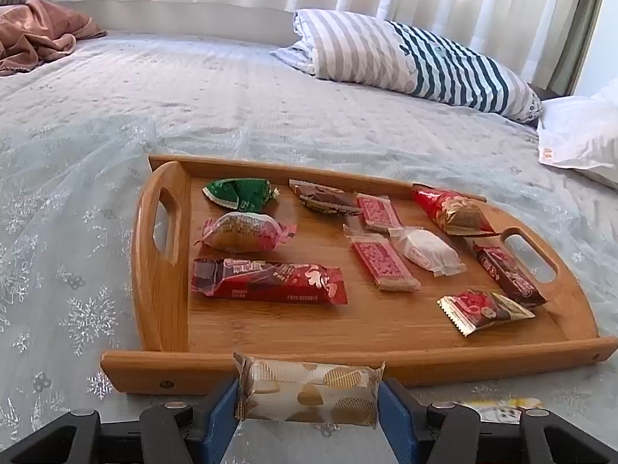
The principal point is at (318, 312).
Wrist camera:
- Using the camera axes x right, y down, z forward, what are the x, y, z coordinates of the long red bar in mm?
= [-27, -1, 261]
